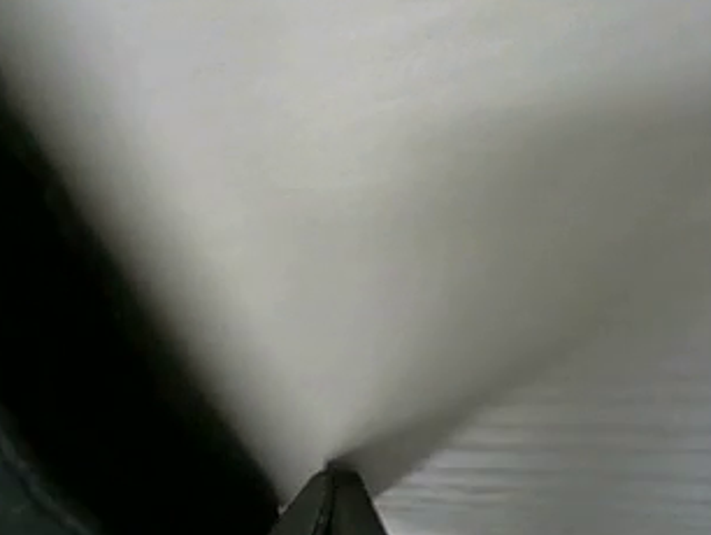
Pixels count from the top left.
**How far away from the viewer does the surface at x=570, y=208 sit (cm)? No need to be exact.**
The surface at x=570, y=208 sits about 9 cm away.

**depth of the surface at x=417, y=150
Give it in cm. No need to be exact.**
9 cm or so.

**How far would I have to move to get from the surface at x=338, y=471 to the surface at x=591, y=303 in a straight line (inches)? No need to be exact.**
~2 in

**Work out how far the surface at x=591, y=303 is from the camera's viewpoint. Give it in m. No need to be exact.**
It's roughly 0.10 m from the lens.

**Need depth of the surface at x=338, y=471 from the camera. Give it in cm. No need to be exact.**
Roughly 14 cm.

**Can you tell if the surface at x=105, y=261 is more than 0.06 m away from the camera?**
Yes.

